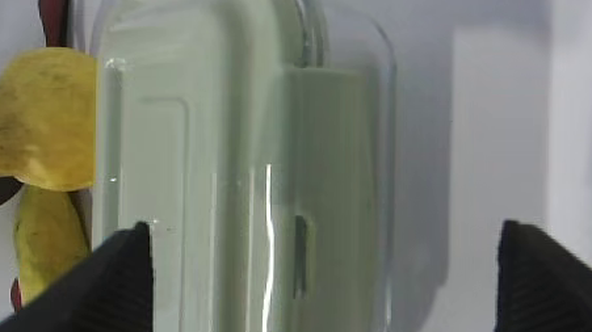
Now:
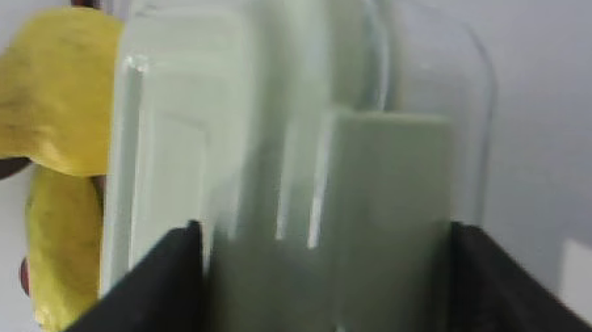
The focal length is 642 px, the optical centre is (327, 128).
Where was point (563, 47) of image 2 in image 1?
[424, 26]
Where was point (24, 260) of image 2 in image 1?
[15, 281]
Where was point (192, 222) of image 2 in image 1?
moved
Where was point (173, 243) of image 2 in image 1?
on the gripper
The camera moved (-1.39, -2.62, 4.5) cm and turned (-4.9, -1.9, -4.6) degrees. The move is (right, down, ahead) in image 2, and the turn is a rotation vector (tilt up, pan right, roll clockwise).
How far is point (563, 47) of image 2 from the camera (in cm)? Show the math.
Match in image 1: (424, 26)
Lens distortion: small
With the camera's turn undone = (424, 26) rotated by (4.9, 1.9, 4.6) degrees = (458, -23)
Shift in x = 458 − 563 = -105 px
Pixels from centre = 458 − 327 = 131 px
Depth = (focal length × move right − pixels from centre × move ahead) ÷ shift = (642 × (-1.39) − 131 × 4.5) ÷ (-105) = (-892.38 − 589.5) ÷ (-105) = -1481.88 ÷ (-105) = 14.1 cm
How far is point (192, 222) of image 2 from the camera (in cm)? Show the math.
Match in image 1: it moved, so can't triangulate
Depth ≈ 11.8 cm
